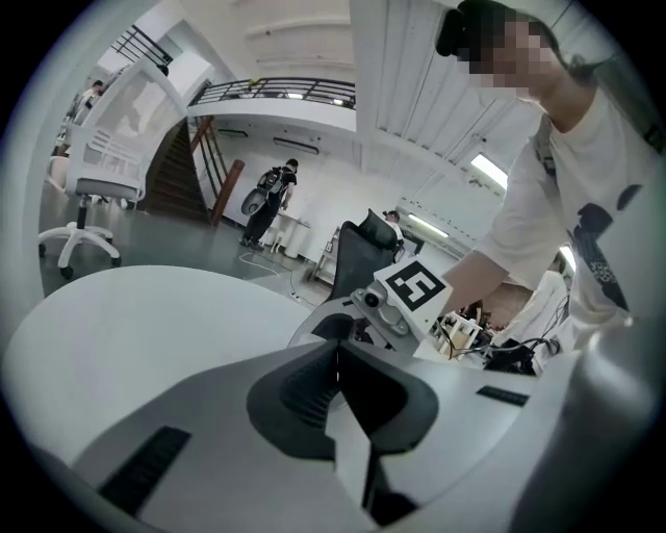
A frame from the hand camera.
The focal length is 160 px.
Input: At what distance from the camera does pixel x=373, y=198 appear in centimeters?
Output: Somewhere near 336.3 centimetres.
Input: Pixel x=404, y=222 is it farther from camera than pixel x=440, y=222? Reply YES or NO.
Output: YES
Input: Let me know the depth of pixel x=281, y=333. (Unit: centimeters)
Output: It's 29.0 centimetres away.
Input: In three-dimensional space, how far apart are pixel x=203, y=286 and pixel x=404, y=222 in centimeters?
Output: I'd say 519.9 centimetres.
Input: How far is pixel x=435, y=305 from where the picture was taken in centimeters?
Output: Looks like 14.5 centimetres.
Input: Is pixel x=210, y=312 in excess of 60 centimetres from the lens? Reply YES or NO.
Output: NO
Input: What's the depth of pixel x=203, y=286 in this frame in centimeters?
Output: 26.7 centimetres or so.
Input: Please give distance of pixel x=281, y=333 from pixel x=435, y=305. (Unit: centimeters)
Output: It comes to 27.4 centimetres.
